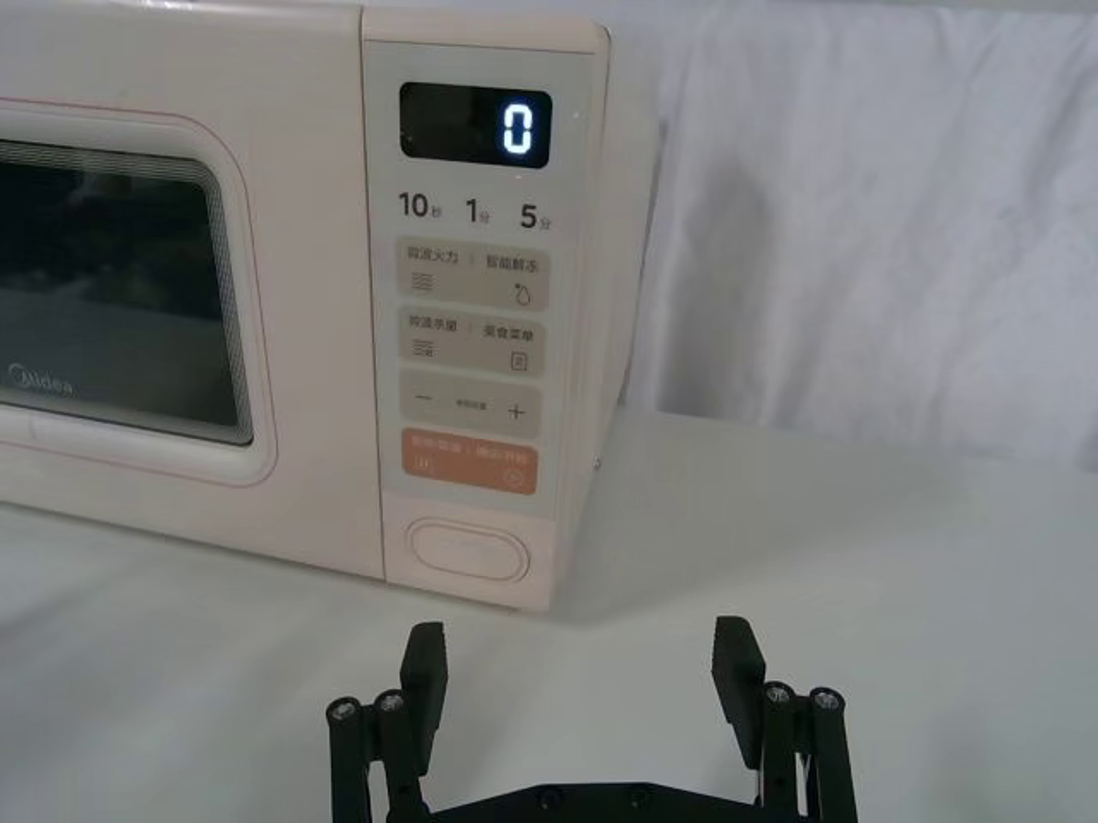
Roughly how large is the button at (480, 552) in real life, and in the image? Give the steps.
Real size ≈ 5.7 cm
Opposite edges: (407, 538), (528, 562)
Apparent size = sqrt((528 - 407)^2 + (562 - 538)^2) = 123 px
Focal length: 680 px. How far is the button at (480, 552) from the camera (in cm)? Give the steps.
Distance = focal length * real size / apparent size = 680 * 5.7 / 123 = 31.5 cm
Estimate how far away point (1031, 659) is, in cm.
32.8
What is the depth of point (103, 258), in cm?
28.3
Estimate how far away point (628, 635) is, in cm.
32.5
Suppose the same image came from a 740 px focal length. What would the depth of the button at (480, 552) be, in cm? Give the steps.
Distance = focal length * real size / apparent size = 740 * 5.7 / 123 = 34.3 cm
